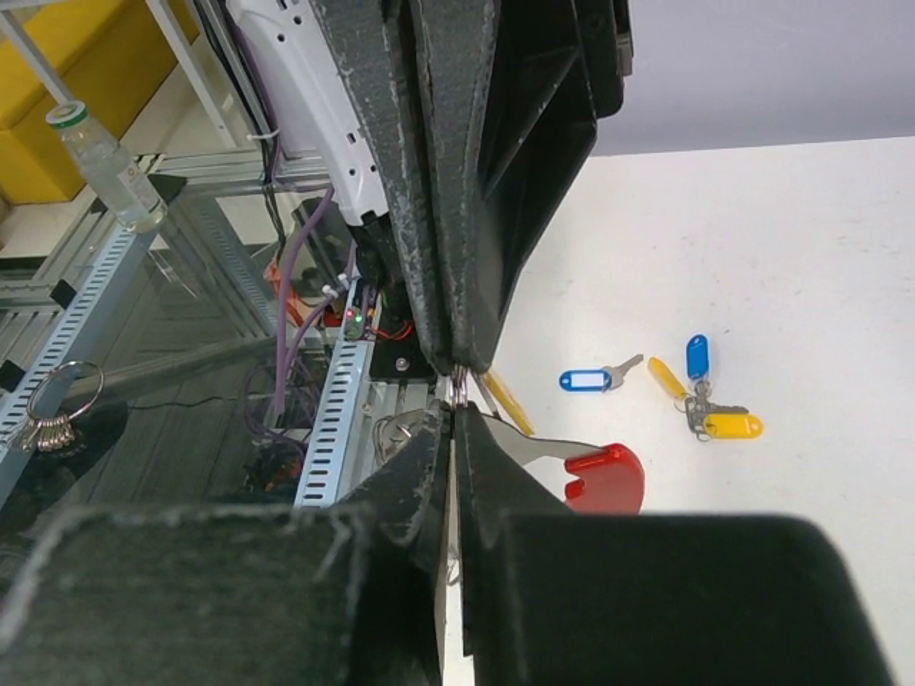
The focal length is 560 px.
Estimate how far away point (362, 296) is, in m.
0.639
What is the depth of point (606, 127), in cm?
76.1
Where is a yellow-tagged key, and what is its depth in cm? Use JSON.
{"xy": [719, 425], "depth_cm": 47.5}
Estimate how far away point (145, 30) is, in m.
2.439
